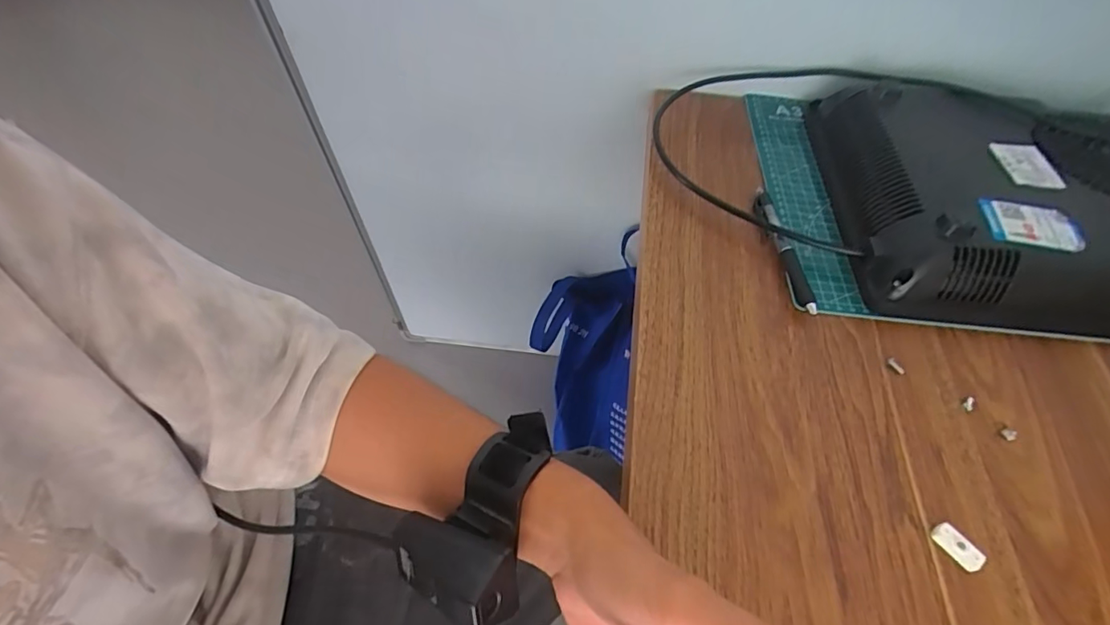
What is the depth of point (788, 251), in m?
0.412
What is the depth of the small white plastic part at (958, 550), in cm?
29.2
